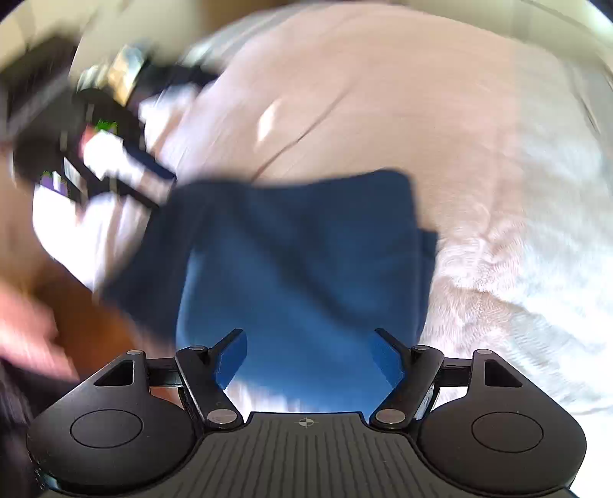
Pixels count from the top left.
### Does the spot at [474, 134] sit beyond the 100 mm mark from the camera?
yes

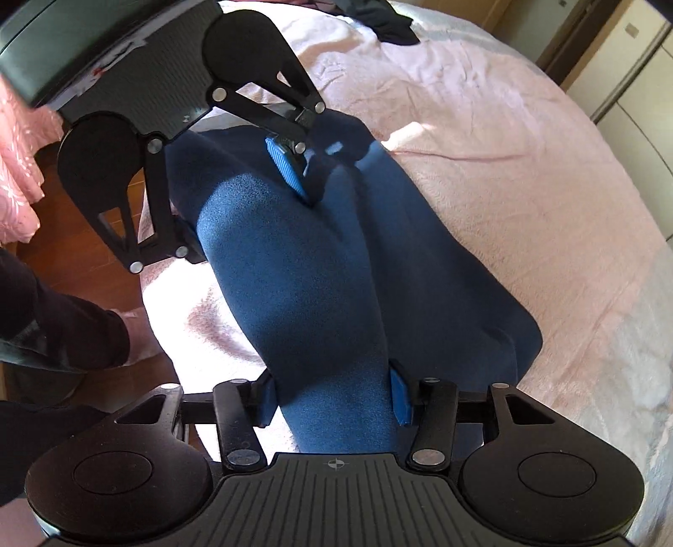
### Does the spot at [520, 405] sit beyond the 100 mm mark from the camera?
no

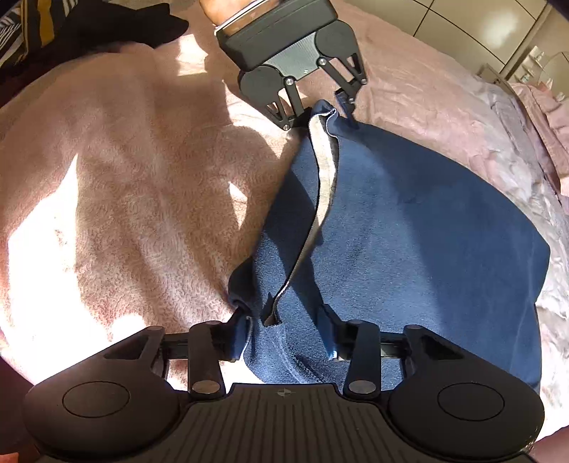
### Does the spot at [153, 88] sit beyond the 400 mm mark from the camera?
no

